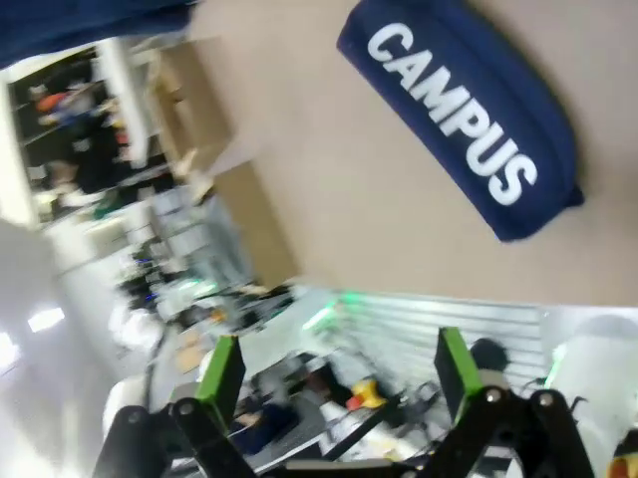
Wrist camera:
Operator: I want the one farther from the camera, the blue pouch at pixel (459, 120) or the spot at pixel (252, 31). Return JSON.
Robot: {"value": "spot at pixel (252, 31)"}
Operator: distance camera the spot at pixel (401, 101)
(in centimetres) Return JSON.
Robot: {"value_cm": 23.1}
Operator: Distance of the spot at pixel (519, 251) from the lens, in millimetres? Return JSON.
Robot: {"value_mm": 294}
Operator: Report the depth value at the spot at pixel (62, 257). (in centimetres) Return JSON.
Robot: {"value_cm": 524.3}
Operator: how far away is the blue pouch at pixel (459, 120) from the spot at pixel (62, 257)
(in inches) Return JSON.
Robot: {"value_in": 270.1}
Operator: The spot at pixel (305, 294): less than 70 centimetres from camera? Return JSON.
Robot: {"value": false}
